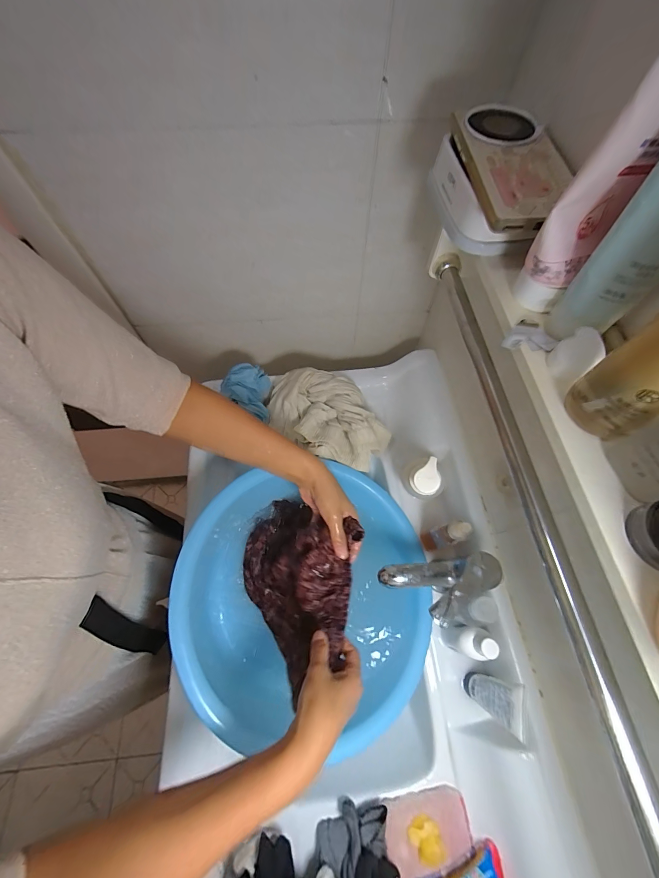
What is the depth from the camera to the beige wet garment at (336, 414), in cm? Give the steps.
Opposite edges: (274, 381), (386, 449)
Real size across the line of sight ≈ 23.8 cm
Apparent size = sqrt((386 - 274)^2 + (449 - 381)^2) = 131 px
Focal length ≈ 320 px
Distance = focal length * real size / apparent size = 320 * 23.8 / 131 = 58.1 cm
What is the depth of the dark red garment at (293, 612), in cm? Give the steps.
Opposite edges: (272, 503), (339, 671)
Real size across the line of sight ≈ 26.3 cm
Apparent size = sqrt((339 - 272)^2 + (671 - 503)^2) = 181 px
Distance = focal length * real size / apparent size = 320 * 26.3 / 181 = 46.5 cm
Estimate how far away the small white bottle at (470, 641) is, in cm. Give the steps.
Opposite edges: (441, 629), (499, 654)
Real size across the line of sight ≈ 8.7 cm
Apparent size = sqrt((499 - 441)^2 + (654 - 629)^2) = 63 px
Distance = focal length * real size / apparent size = 320 * 8.7 / 63 = 44.2 cm
